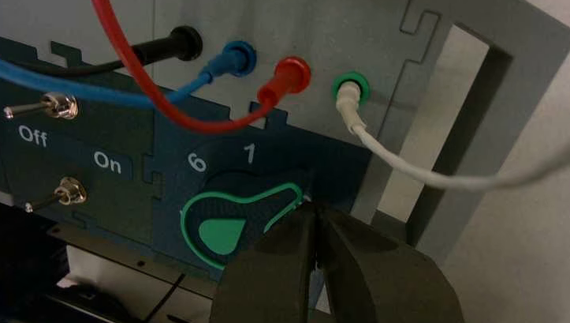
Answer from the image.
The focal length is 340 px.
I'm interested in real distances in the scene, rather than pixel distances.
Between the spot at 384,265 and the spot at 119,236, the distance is 180 mm.
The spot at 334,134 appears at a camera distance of 134 mm.
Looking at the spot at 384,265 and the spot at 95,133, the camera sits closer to the spot at 384,265.
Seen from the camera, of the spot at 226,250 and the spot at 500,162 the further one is the spot at 226,250.
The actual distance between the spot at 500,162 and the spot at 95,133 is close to 181 mm.
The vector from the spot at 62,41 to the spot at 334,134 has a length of 128 mm.
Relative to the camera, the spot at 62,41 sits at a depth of 151 mm.
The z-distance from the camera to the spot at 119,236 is 200 mm.
